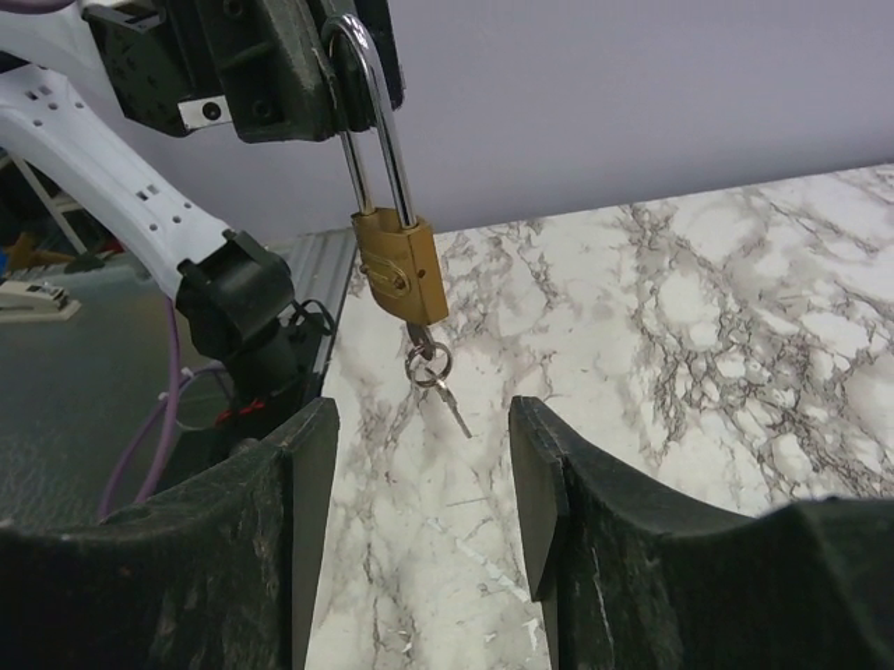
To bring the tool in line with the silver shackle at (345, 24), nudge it left.
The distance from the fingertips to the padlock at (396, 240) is 4.5 centimetres.
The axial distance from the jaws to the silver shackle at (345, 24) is 4.9 centimetres.
